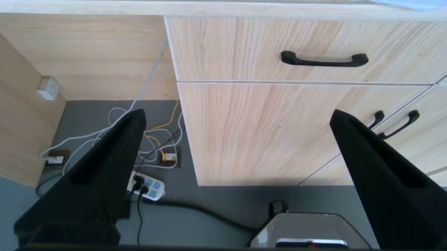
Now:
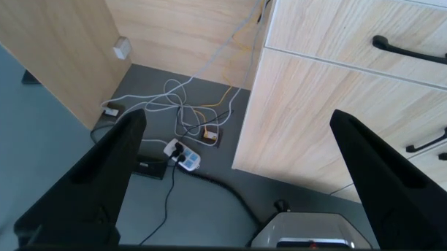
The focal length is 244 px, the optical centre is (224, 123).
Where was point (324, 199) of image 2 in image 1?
[295, 191]
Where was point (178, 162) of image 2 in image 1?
[141, 195]
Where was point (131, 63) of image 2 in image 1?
[66, 101]
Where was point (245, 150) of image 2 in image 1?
[203, 169]
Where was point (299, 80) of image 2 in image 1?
[226, 103]
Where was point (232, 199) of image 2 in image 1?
[206, 217]
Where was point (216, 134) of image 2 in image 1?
[175, 154]
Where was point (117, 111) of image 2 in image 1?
[62, 157]
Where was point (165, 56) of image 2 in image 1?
[100, 86]
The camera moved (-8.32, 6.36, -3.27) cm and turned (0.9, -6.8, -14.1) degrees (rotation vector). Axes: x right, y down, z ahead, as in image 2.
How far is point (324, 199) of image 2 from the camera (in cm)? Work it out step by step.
In image 1: (295, 191)
Lens distortion: small
Corrected for the turn = (295, 191) rotated by (-0.9, 6.8, 14.1) degrees = (307, 217)
Parallax in y = 217 - 199 = 18 px
Pixels from centre = 217 - 123 = 94 px
Depth = (focal length · move down - pixels from centre · move ahead) / parallax = (244 · 6.36 - 94 · (-3.27)) / 18 = (1551.84 - (-307.38)) / 18 = 1859.22 / 18 = 103.3 cm
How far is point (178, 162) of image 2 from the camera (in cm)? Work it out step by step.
In image 1: (141, 195)
Lens distortion: small
Corrected for the turn = (141, 195) rotated by (-0.9, 6.8, 14.1) degrees = (157, 178)
Parallax in x = 157 - 178 = -21 px
Pixels from centre = 157 - 224 = -67 px
Depth = (focal length · move right - pixels from centre · move ahead) / parallax = (244 · (-8.32) - (-67) · (-3.27)) / (-21) = (-2030.08 - 219.09) / (-21) = -2249.17 / (-21) = 107.1 cm
